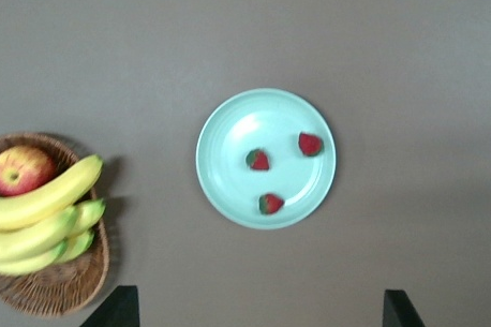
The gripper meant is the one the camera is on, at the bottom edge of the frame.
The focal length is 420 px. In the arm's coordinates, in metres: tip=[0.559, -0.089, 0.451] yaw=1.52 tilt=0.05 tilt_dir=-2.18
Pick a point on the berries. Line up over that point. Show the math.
Berries: pixel (257, 159)
Going straight down, the gripper lands at: (294, 179)
Gap right in the picture ≈ -0.050 m
Gap up in the picture ≈ 0.032 m
Picture right, in the arm's axes = (cos(yaw), sin(yaw)) = (cos(1.52), sin(1.52)) = (0.051, 0.999)
Picture up, in the arm's axes = (-sin(yaw), cos(yaw)) = (-0.999, 0.051)
Move = gap right × picture right + gap up × picture up = -0.050 × (0.051, 0.999) + 0.032 × (-0.999, 0.051) = (-0.035, -0.048) m
Goal = tip + move = (0.559, -0.089) + (-0.035, -0.048) = (0.524, -0.137) m
Distance to move = √((-0.035)² + (-0.048)²) = 0.059 m
Lined up to begin with (within 0.02 m)? 0.059 ≥ 0.02, so no
